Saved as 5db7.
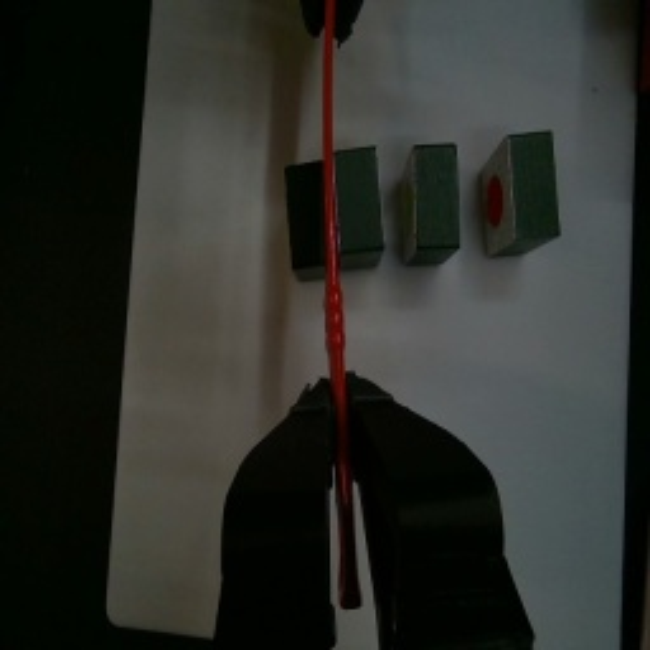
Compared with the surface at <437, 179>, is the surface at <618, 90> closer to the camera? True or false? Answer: False.
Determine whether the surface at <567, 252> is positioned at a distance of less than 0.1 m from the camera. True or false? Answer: False.
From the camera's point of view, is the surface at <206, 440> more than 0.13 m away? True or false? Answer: True.
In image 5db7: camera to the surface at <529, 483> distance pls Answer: 0.216 m.
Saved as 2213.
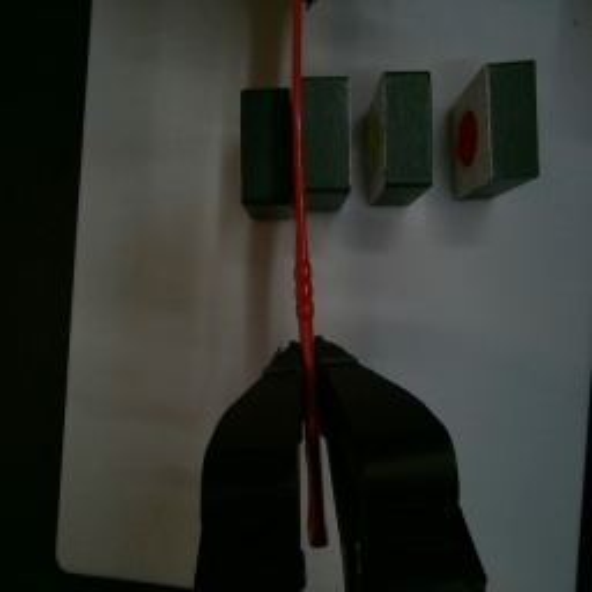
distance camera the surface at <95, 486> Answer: 0.193 m.
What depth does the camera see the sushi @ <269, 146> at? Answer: 0.150 m.
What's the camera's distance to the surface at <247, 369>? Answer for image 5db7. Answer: 0.222 m.
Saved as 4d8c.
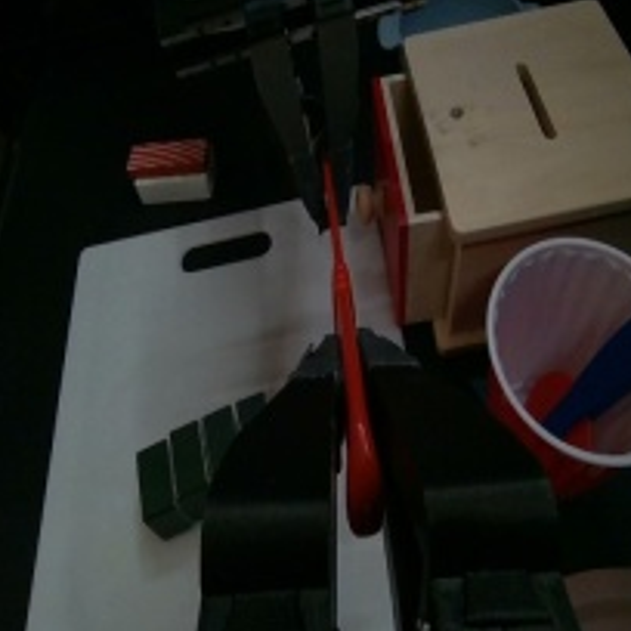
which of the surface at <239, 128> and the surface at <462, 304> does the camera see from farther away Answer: The surface at <239, 128>.
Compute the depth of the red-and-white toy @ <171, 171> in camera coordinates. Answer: 0.434 m.
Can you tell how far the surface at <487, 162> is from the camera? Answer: 0.300 m.
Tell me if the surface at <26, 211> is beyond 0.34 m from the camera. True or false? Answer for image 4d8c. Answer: True.
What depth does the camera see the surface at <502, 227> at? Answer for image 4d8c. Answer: 0.280 m.
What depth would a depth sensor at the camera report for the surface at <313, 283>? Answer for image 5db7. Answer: 0.223 m.
